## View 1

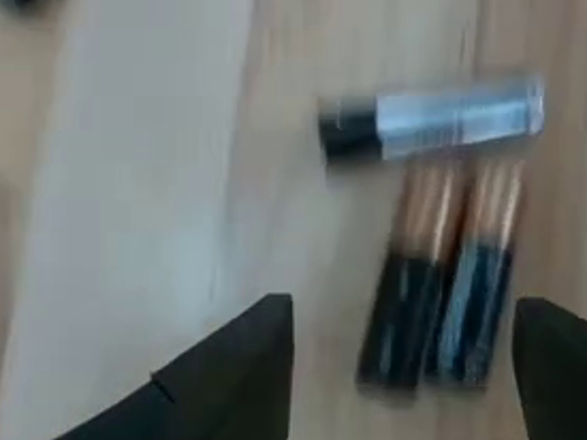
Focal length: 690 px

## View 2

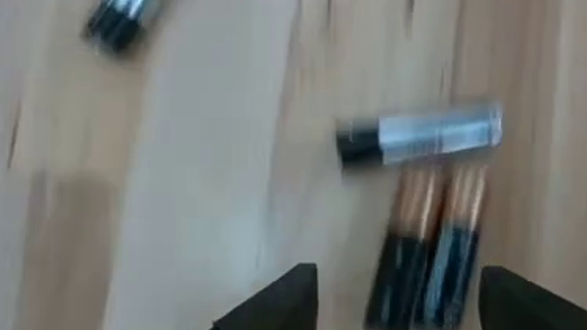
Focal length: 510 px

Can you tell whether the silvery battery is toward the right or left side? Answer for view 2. right
